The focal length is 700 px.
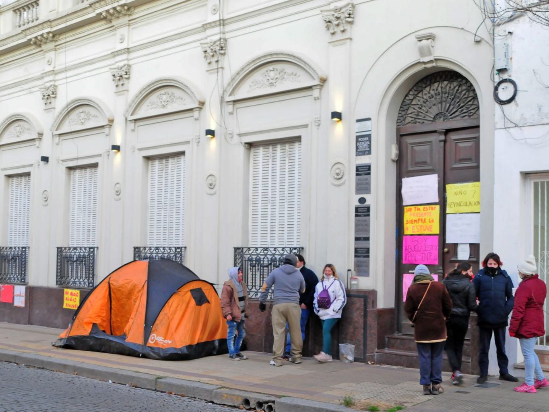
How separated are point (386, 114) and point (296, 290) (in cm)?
331

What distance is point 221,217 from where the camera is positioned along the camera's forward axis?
13838 millimetres

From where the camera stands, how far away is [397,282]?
469 inches

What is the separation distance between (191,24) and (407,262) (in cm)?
687

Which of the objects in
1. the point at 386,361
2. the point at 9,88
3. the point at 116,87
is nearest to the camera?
the point at 386,361

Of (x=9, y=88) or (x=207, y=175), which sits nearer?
(x=207, y=175)

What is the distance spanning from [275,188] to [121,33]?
5.80 metres

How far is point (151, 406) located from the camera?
8600 millimetres

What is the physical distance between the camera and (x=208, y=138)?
14.1 meters

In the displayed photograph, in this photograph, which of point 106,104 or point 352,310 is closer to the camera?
point 352,310

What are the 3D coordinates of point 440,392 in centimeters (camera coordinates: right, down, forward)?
(208, 235, 886)

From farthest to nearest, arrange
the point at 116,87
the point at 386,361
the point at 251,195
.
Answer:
the point at 116,87 > the point at 251,195 > the point at 386,361

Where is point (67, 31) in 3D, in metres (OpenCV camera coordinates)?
(-5.17, -4.35, 17.50)

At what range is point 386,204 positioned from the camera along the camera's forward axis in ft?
38.4

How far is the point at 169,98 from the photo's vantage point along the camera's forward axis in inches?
597

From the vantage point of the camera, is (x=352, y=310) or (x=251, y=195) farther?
(x=251, y=195)

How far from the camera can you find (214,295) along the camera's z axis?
1270 centimetres

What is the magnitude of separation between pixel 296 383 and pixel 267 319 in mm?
3134

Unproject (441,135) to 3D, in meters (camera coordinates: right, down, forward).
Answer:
(2.71, -1.15, 11.43)

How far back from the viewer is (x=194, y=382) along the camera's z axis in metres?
9.58

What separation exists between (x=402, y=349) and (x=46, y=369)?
582 cm

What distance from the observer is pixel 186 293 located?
12.1m

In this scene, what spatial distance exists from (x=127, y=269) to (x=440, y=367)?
249 inches
